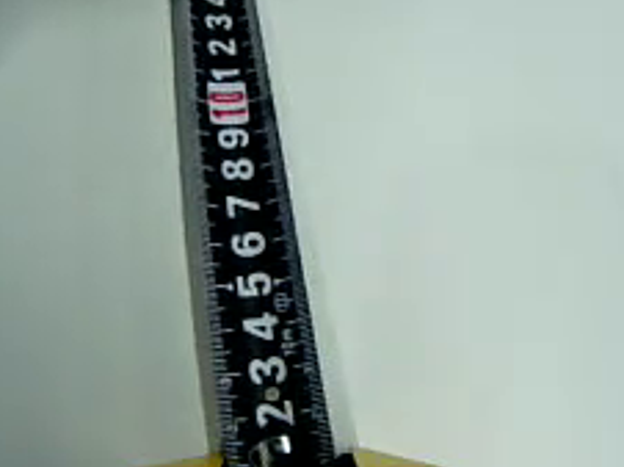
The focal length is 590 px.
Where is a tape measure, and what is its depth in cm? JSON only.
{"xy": [252, 302], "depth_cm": 12.8}
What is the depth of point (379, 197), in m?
0.15
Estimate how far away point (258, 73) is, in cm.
15.9
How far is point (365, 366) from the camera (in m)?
0.14
